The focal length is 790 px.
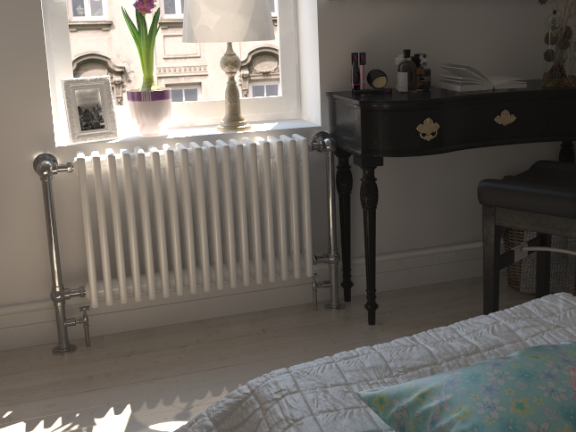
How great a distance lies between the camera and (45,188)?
265cm

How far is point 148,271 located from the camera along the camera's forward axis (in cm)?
276

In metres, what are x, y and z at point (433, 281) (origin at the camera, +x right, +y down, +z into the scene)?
(0.60, 0.27, 3.26)

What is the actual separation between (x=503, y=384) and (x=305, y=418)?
346mm

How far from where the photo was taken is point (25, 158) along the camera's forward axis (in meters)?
2.72

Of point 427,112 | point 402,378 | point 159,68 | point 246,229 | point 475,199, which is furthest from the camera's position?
point 475,199

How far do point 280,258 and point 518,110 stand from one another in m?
1.02

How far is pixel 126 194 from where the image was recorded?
268 centimetres

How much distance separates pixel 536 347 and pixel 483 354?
24 cm

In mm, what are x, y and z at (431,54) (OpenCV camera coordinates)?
(564, -634, 3038)

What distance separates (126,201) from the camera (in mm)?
2692

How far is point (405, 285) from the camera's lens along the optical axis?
3223 mm

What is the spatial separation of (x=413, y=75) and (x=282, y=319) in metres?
1.03

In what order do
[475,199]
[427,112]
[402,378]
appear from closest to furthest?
[402,378] < [427,112] < [475,199]

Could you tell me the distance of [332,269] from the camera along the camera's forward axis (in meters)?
3.01

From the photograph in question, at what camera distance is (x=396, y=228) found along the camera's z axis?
3.17 m

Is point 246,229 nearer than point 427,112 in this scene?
No

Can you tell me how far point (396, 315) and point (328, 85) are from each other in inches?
35.5

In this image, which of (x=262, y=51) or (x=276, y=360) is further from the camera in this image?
(x=262, y=51)

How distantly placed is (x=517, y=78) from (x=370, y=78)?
566mm

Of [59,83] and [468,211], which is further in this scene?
[468,211]

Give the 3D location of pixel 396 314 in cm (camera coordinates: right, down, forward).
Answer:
(41, 37, 296)

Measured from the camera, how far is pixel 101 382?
255cm
